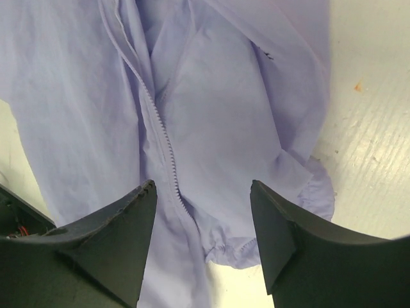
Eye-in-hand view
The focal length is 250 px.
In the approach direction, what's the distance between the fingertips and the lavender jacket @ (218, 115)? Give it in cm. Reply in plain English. The gripper's remaining advance to be level with the lavender jacket @ (218, 115) is 8.5 cm.
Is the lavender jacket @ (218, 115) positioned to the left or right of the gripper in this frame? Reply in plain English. Relative to my fingers, the lavender jacket @ (218, 115) is on my right.
